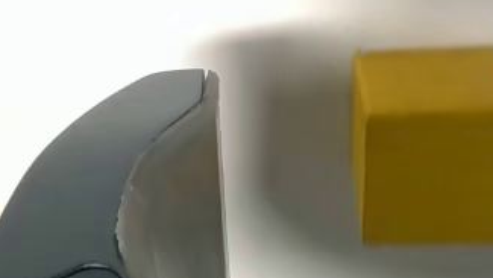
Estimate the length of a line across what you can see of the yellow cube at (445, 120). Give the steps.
Real size: about 5.3 cm
Endpoints: (445, 50), (445, 242)
Size in pixels = 242 - 50 = 192 px
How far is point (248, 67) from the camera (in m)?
0.183
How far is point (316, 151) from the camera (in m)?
0.194
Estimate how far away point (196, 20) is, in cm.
17.8
